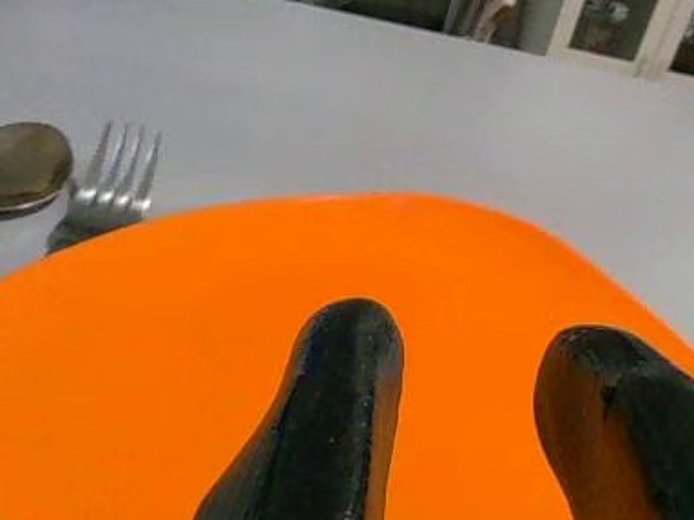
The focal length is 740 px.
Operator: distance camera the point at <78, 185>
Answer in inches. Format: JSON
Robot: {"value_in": 11.7}
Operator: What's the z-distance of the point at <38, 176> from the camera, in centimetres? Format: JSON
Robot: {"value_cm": 28.5}
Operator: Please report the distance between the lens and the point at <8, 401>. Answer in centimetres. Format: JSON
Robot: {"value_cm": 17.9}
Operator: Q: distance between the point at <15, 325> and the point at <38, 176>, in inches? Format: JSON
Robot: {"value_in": 4.0}
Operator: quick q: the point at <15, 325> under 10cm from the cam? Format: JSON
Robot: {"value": false}
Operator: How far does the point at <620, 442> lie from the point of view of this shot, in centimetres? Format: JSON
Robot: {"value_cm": 7.2}
